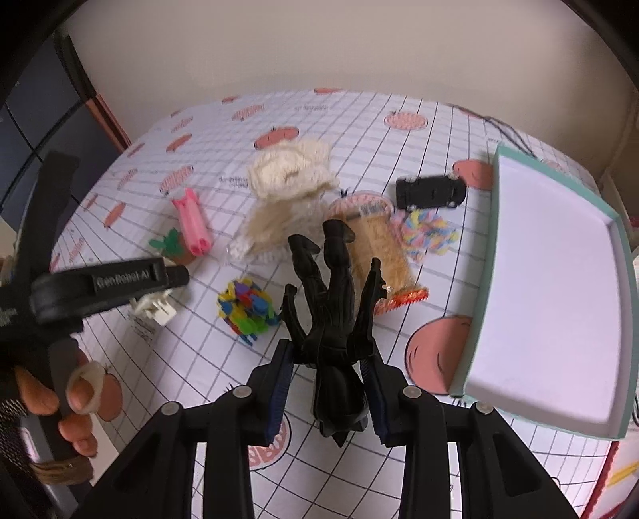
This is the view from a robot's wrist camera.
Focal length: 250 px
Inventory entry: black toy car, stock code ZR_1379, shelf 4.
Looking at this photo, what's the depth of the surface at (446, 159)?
0.25 m
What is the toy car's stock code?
The toy car's stock code is ZR_1379.
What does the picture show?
A black gripper reaches over a table holding small toys, a snack packet, a bundle of cream string and a shallow tray, with a hand holding a device at the left.
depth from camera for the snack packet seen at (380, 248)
0.18 m
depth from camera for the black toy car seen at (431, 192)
0.20 m
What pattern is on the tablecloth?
It has a dark grid on white with reddish-pink cartoon-like shapes scattered over it.
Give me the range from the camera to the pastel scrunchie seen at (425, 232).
0.18 m
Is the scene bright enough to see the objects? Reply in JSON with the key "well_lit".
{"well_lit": true}
